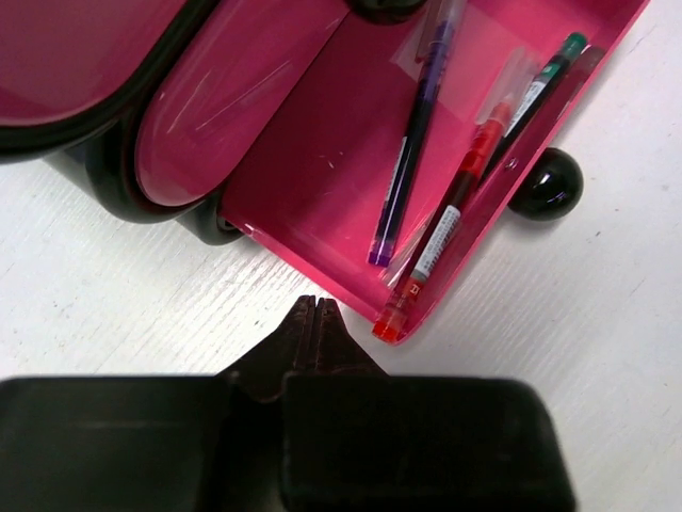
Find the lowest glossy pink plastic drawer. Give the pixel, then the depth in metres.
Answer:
(310, 161), 0.195 metres

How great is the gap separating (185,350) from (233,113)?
13.1 cm

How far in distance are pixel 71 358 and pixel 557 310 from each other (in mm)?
239

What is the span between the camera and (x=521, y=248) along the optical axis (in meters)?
0.194

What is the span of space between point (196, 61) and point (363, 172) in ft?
0.366

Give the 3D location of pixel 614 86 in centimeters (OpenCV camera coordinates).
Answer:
(13.2, -8.1, 19.5)

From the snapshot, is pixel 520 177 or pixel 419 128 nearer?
pixel 520 177

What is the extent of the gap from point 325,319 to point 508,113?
0.405 feet

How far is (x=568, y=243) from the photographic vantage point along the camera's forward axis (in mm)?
192

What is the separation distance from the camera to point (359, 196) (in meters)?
0.194

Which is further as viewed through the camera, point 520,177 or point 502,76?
point 502,76

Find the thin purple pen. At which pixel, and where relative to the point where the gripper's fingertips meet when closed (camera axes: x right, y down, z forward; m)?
(409,145), offset (0.039, -0.068, 0.036)

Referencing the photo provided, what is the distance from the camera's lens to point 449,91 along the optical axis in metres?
0.194

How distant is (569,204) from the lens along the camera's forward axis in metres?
0.166

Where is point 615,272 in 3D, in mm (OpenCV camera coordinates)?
(129, 6, 189)

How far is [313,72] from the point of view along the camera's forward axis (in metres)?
0.196

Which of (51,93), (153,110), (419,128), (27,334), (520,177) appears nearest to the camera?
(51,93)

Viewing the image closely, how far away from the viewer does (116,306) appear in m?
0.211

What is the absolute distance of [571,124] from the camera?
7.70 inches
